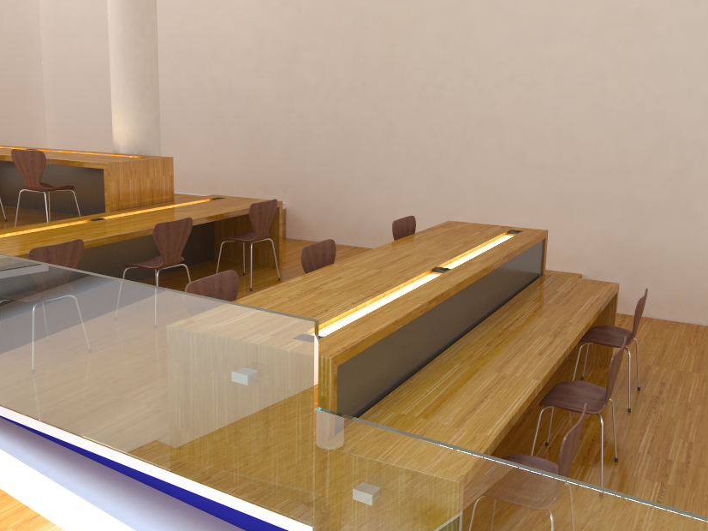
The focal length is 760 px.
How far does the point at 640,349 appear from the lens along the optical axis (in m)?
5.80

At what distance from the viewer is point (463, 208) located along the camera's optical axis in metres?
7.25

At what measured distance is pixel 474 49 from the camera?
6.91 meters

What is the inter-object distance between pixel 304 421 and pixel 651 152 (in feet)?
15.7

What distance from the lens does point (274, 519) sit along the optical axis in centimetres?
285

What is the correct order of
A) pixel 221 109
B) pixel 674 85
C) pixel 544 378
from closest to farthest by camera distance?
pixel 544 378 → pixel 674 85 → pixel 221 109

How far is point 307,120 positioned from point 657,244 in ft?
11.9

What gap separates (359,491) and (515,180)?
191 inches

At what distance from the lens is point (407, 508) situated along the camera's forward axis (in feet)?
8.28

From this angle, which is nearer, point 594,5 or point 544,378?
point 544,378

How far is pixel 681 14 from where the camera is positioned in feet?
20.0

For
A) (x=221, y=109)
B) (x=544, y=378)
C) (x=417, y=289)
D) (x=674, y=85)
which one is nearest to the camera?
(x=544, y=378)

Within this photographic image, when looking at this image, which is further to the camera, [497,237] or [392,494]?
[497,237]

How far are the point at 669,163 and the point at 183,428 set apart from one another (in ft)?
16.1

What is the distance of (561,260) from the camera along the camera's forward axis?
6.91 metres

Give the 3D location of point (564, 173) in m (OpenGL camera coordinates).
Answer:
(1.87, 0.82, -6.75)

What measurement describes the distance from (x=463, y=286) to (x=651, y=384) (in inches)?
76.1

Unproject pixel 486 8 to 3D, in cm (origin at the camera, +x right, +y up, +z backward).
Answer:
(119, 231, -679)

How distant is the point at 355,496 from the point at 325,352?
0.51 m

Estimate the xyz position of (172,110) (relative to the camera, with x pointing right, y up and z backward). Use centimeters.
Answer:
(-209, 179, -867)

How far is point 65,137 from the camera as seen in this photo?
955 cm

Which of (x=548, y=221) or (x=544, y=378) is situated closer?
(x=544, y=378)

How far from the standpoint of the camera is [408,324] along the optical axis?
3377 mm
